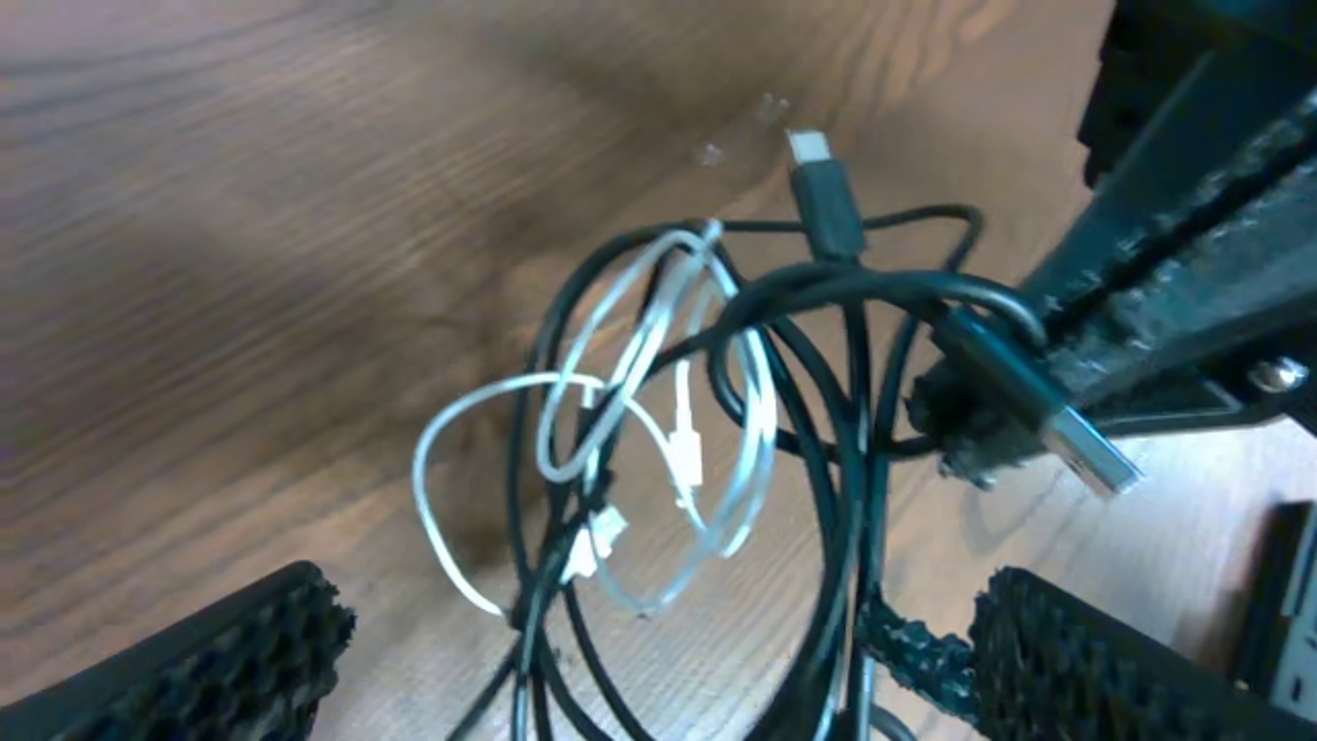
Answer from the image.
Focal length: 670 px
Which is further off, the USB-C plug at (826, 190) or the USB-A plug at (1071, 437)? USB-C plug
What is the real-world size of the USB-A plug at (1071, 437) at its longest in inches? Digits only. 1.4
